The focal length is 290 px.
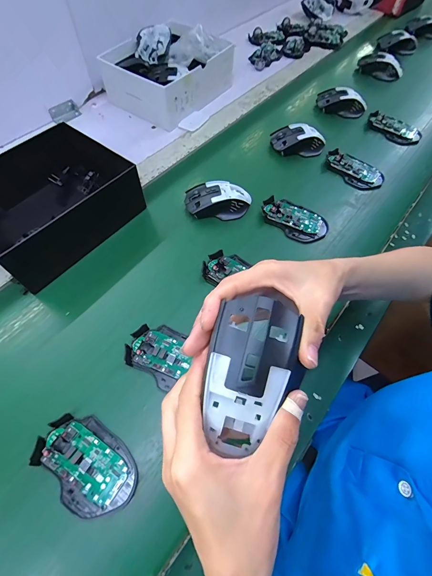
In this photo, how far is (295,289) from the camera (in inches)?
8.76

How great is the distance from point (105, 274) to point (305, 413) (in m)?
0.37

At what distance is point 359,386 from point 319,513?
27.9 centimetres

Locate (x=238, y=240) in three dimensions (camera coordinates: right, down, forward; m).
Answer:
(0.039, -0.082, 0.498)

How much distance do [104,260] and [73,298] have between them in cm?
8.0

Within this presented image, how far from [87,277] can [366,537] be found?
0.47 m

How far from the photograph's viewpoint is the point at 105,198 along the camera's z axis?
0.46 meters

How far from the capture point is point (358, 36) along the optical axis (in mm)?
844

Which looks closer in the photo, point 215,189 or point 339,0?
point 215,189

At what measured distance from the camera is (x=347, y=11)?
977 millimetres

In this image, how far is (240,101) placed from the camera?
26.95 inches

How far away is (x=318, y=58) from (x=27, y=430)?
1.08 metres

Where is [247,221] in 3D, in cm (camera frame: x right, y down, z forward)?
(5.5, -11.6, 49.8)

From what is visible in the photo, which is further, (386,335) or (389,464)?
(386,335)

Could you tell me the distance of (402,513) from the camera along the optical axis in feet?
0.67

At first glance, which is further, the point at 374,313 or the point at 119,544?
the point at 374,313

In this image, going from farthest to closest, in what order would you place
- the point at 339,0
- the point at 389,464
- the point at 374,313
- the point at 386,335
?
the point at 339,0
the point at 386,335
the point at 374,313
the point at 389,464

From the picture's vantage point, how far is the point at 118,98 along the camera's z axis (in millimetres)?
649

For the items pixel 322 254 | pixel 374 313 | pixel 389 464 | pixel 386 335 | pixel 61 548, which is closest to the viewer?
pixel 389 464

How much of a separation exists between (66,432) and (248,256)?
0.36 metres

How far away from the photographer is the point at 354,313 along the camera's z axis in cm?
41.5

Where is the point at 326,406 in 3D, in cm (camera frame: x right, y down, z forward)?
(13.6, 14.6, 35.5)

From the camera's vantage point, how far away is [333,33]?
87.1 cm
